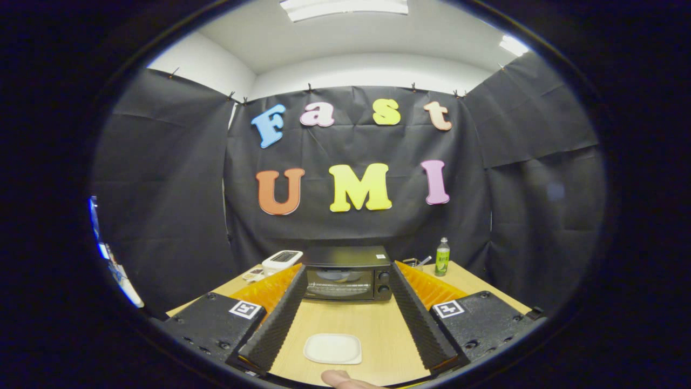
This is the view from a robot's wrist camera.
<question>I'd like to know the distance between the surface at 411,158 and the closed toaster oven at 345,274. Reply in plain English.</question>
<answer>The distance separating the surface at 411,158 and the closed toaster oven at 345,274 is roughly 88 cm.</answer>
<question>How much further from the camera does the surface at 297,141 appear to be than the surface at 320,276? Reply in plain English.</question>
<answer>The range offset of the surface at 297,141 beyond the surface at 320,276 is 56 cm.</answer>
<question>Between the surface at 298,82 and the surface at 445,110, what's the distance? Reply in plain English.</question>
<answer>The Euclidean distance from the surface at 298,82 to the surface at 445,110 measures 127 cm.</answer>
<question>Depth-wise, the closed toaster oven at 345,274 or the surface at 457,295: which comes first? Reply in plain English.</question>
<answer>Of the closed toaster oven at 345,274 and the surface at 457,295, the shallower in depth is the surface at 457,295.</answer>
<question>distance camera the surface at 411,158
Reply in plain English.</question>
<answer>The surface at 411,158 lies at roughly 104 cm from the camera.</answer>
<question>Depth estimate for the surface at 362,187, please. Reply in plain English.</question>
<answer>The surface at 362,187 sits 103 cm from the camera.</answer>
<question>Camera-to-surface at 445,110 range? Reply in plain English.</question>
<answer>Along the camera's viewing axis, the surface at 445,110 is 105 cm out.</answer>
